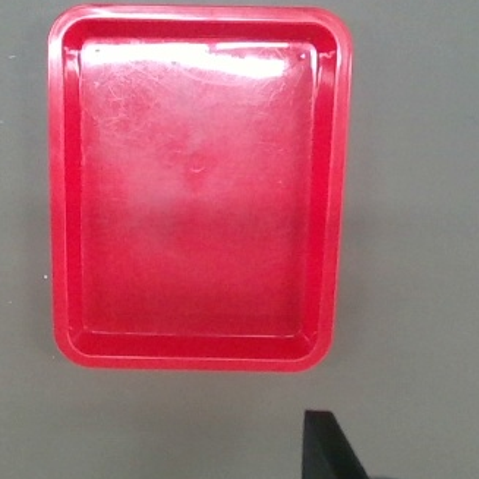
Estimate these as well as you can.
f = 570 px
Prompt: Estimate the sideways and vertical offset of the red tray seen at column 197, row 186 from the gripper's line of sight.
Response: 31 mm right, then 44 mm up.

Prompt: How far ahead, along the approach direction, is the red tray from the gripper fingers?
Response: 384 mm.

